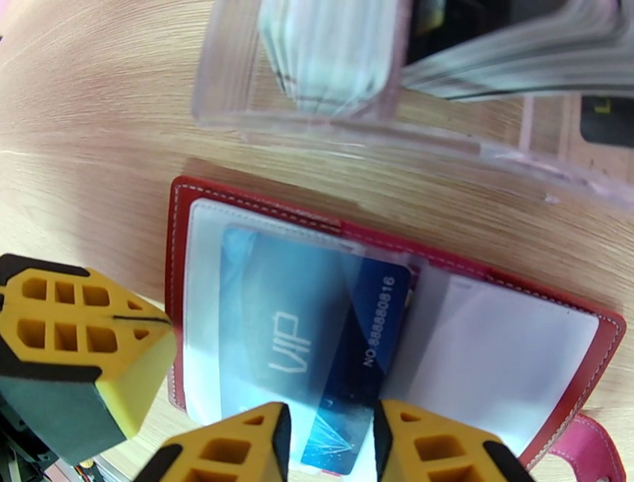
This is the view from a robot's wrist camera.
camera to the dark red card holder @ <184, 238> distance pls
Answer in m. 0.101 metres
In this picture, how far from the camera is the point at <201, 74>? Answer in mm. 95 millimetres
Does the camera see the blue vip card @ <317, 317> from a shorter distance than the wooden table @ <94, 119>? yes
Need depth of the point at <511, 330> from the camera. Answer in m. 0.079 metres
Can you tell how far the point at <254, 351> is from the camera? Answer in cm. 9.9 centimetres
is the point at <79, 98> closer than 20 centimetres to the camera yes
